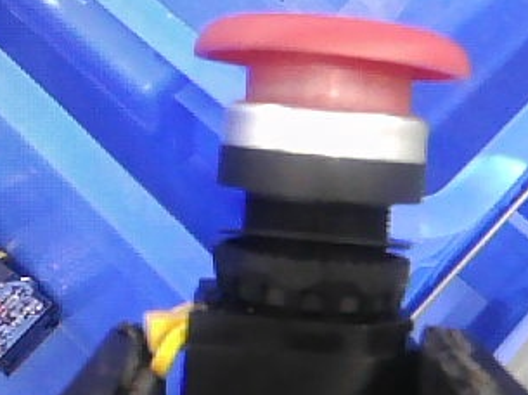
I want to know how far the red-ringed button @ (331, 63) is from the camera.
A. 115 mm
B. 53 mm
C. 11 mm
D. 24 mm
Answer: A
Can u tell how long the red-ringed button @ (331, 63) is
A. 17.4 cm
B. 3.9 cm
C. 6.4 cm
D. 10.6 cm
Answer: B
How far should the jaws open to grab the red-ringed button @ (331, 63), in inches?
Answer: 0.5 in.
